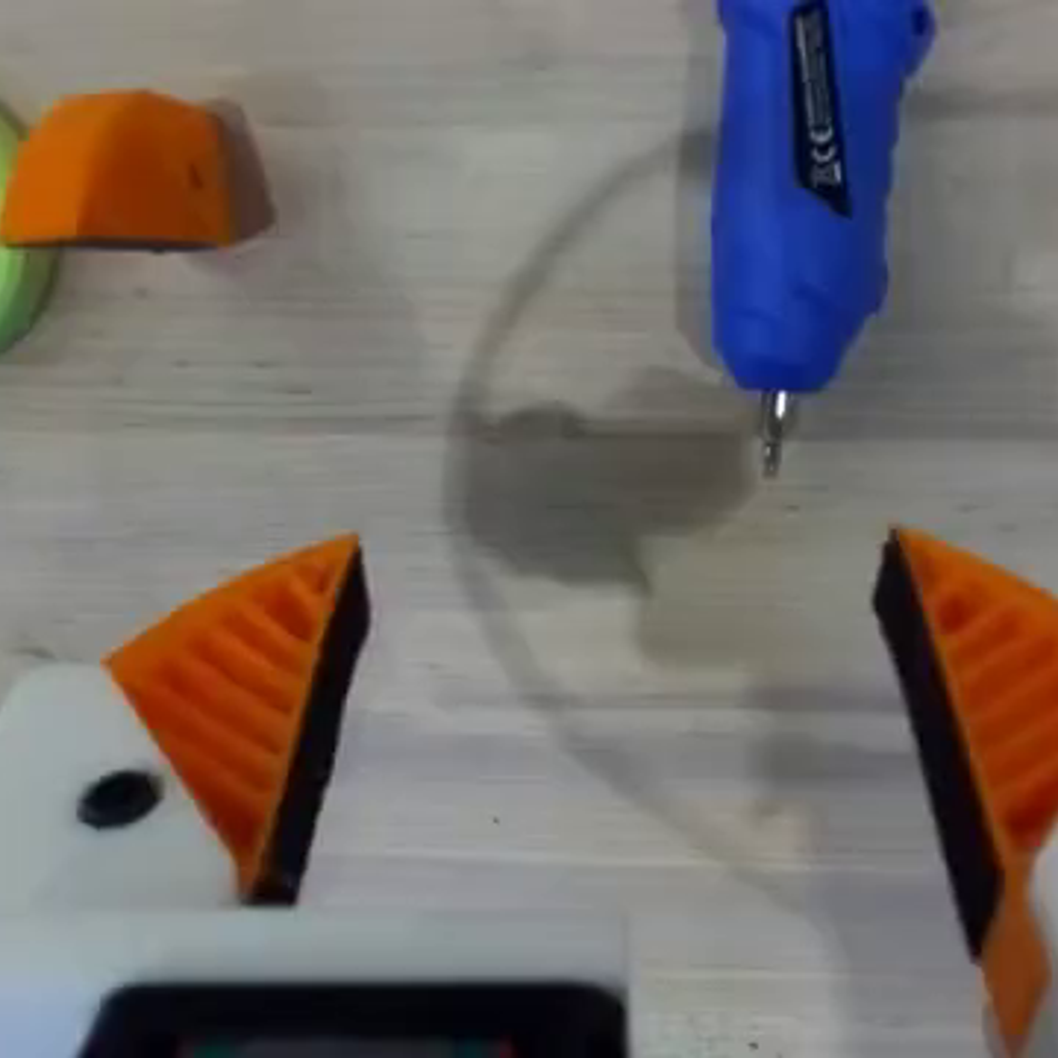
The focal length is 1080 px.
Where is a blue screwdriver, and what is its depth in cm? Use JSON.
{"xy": [824, 57], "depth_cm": 26.2}
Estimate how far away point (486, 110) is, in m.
0.311
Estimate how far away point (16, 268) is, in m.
0.312
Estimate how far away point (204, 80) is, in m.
0.315
